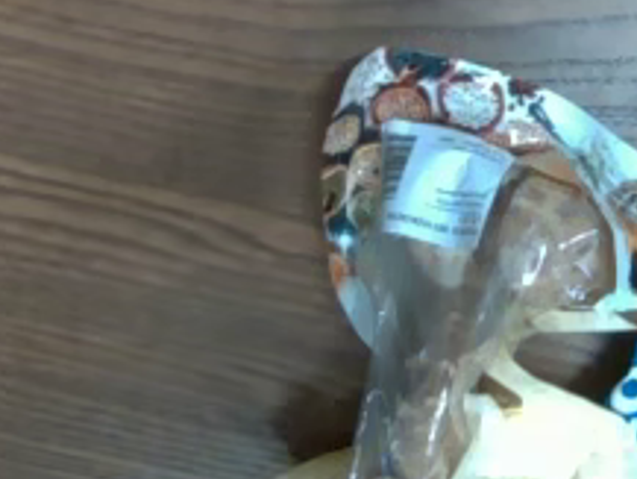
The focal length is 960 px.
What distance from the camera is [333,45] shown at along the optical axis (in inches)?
12.73

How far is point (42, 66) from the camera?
1.115 ft

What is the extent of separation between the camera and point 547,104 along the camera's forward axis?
292mm

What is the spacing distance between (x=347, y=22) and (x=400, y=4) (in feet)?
0.062

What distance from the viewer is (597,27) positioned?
309 millimetres

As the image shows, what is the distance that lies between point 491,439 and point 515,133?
0.307ft

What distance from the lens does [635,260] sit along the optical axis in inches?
10.94

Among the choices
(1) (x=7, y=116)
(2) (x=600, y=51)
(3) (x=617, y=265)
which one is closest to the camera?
(3) (x=617, y=265)

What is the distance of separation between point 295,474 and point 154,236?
0.094 m

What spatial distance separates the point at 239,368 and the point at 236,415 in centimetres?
1.7

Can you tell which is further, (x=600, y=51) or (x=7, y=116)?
(x=7, y=116)

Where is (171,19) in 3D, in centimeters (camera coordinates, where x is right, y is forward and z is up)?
(-4.8, 33.1, 7.5)

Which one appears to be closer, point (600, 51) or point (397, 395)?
point (397, 395)

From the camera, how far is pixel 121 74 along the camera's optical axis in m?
0.336

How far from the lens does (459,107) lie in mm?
290

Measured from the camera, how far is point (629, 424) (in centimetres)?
28.9

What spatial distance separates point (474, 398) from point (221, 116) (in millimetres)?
128

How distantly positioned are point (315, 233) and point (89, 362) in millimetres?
91

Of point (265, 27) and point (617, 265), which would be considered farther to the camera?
point (265, 27)

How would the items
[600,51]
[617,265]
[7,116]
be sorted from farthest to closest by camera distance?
[7,116] → [600,51] → [617,265]

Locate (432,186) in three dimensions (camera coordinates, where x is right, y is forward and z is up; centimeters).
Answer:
(3.5, 28.5, 1.6)

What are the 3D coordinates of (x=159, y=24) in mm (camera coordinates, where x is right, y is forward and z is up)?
(-52, 332, 73)

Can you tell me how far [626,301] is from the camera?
0.920 ft
